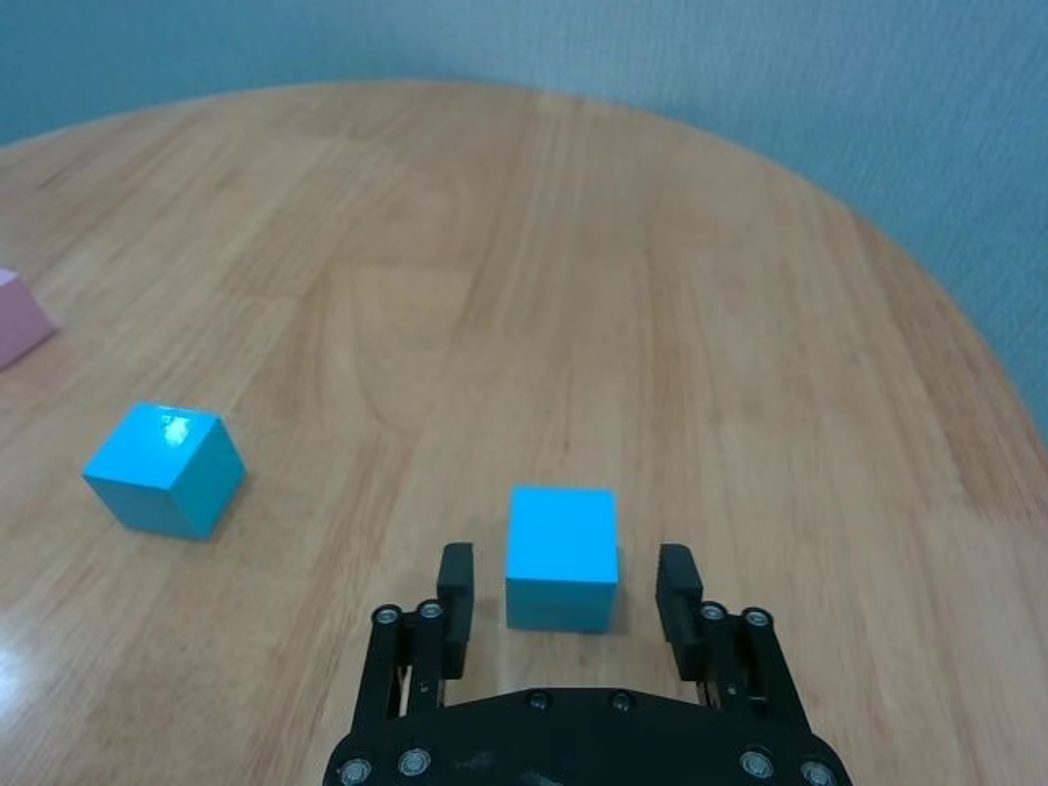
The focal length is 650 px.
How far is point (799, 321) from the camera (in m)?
0.292
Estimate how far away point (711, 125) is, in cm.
45.3
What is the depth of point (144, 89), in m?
0.636
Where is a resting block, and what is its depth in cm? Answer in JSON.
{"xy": [169, 470], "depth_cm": 19.5}
